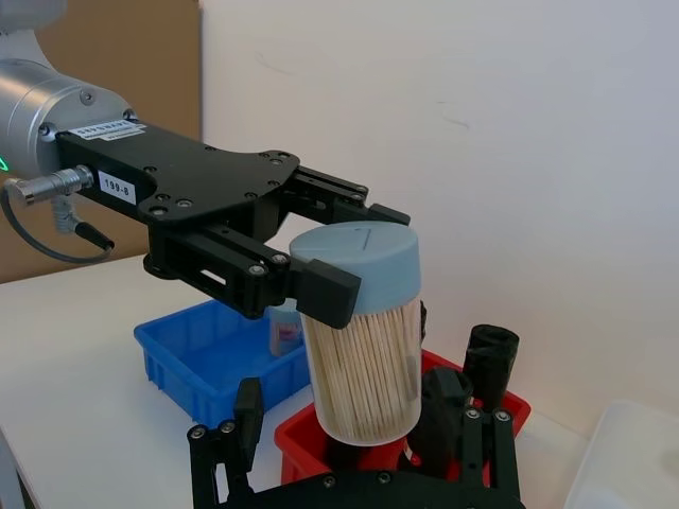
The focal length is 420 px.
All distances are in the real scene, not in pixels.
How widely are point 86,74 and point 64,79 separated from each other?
653mm

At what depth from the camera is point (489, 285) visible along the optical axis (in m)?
0.562

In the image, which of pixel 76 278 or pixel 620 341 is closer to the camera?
pixel 620 341

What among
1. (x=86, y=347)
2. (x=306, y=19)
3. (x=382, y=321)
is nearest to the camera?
(x=382, y=321)

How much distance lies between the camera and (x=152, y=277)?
0.773 m

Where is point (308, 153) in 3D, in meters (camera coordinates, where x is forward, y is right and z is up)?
(0.725, -0.052, 0.177)

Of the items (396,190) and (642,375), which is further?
(396,190)

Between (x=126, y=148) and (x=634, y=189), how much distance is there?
47.4cm

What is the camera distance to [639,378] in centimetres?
46.7

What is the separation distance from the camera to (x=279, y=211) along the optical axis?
194 mm

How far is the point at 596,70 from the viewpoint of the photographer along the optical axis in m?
0.430

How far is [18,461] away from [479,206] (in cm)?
58.7

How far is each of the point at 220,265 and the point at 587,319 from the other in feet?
1.616

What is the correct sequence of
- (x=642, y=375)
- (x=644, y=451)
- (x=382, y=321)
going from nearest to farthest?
(x=382, y=321) < (x=644, y=451) < (x=642, y=375)

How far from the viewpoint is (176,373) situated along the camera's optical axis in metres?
0.454

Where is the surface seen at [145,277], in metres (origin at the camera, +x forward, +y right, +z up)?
(0.769, -0.355, -0.041)

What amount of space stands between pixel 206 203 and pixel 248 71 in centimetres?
71.1

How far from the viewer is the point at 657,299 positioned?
0.440 m

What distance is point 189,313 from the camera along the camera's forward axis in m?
0.561

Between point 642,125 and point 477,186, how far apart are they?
182 mm

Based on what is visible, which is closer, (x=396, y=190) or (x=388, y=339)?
(x=388, y=339)

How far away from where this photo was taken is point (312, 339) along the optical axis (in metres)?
0.156

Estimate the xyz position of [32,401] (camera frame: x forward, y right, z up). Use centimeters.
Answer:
(48.5, -35.8, -17.2)
